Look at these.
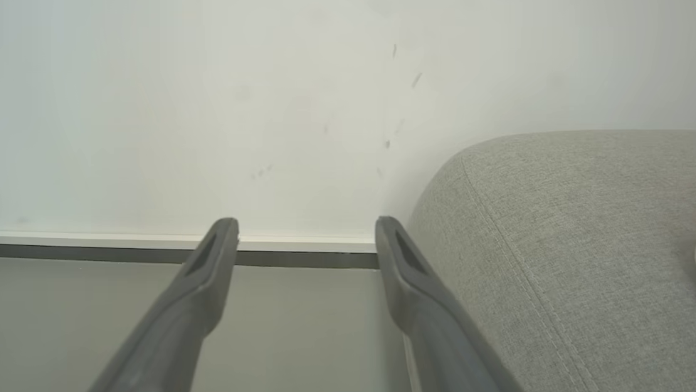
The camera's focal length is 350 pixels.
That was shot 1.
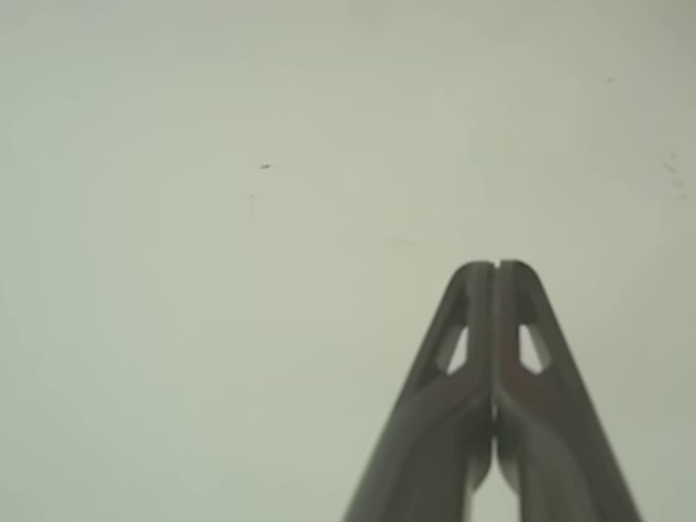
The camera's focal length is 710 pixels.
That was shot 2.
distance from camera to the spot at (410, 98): 61.2 cm
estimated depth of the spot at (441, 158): 63.1 cm
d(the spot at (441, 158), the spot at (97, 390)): 41.3 cm
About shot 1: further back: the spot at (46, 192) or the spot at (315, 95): The spot at (46, 192)
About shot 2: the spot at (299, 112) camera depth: 63.0 cm
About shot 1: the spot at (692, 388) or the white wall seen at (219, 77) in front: The spot at (692, 388)
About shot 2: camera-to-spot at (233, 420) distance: 76.7 cm
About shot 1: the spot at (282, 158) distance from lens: 52.1 cm
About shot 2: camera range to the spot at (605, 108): 59.5 cm
